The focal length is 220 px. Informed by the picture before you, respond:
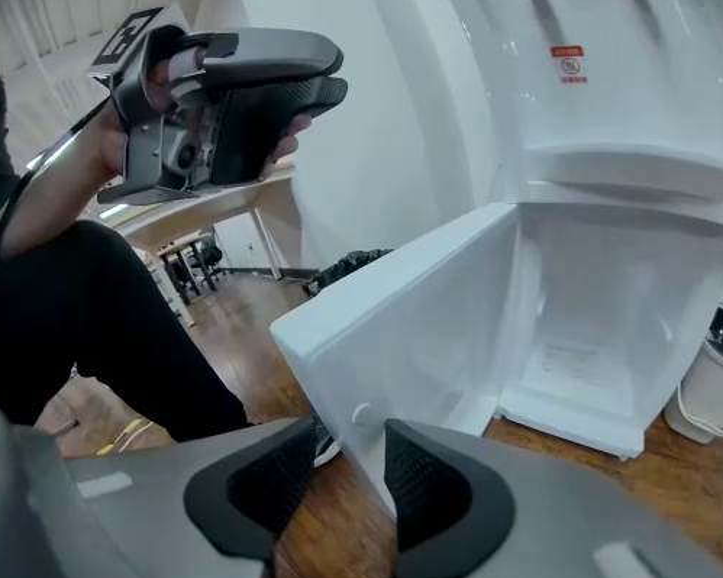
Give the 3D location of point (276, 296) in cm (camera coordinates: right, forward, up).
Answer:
(-60.2, 147.4, -4.4)

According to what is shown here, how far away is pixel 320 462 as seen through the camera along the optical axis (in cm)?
34.6

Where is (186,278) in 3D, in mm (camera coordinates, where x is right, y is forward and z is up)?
(-2467, 2594, 201)

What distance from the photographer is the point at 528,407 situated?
0.307m

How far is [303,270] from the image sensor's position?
5.301 ft

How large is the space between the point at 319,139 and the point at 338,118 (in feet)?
0.342

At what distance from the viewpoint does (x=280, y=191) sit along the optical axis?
134.6 centimetres

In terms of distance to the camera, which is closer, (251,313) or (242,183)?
(242,183)

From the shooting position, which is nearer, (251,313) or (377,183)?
(377,183)

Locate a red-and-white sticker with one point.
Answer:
(567, 61)

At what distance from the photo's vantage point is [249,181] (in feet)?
0.530

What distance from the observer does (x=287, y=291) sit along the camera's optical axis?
1492 mm

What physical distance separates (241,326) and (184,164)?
1.202m

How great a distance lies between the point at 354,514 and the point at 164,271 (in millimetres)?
1952

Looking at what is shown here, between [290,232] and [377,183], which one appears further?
[290,232]

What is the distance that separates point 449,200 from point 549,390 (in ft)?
1.410

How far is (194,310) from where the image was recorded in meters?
1.828

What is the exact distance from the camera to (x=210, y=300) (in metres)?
2.010
